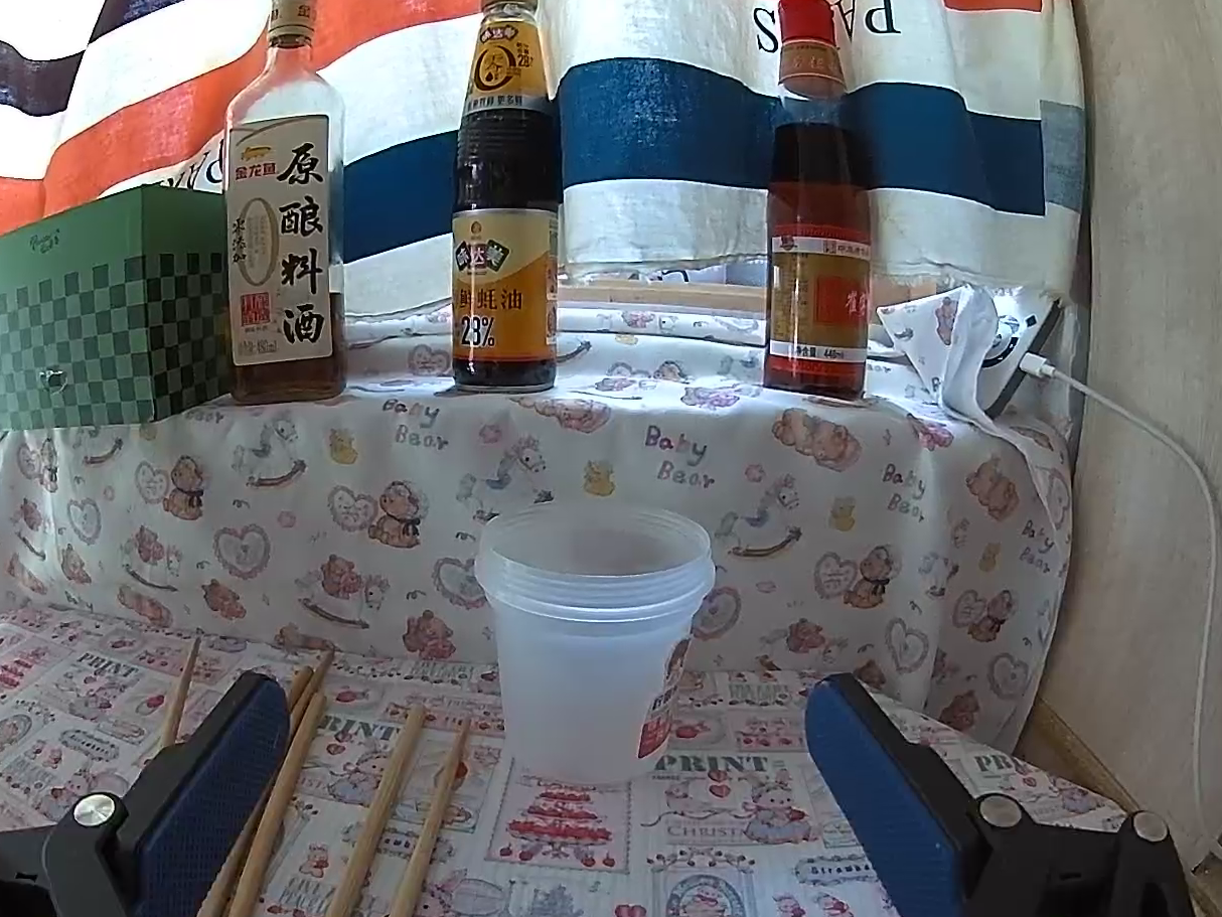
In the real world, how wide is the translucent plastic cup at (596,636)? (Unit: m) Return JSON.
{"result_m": 0.078}
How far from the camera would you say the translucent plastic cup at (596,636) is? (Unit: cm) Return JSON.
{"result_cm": 21.7}
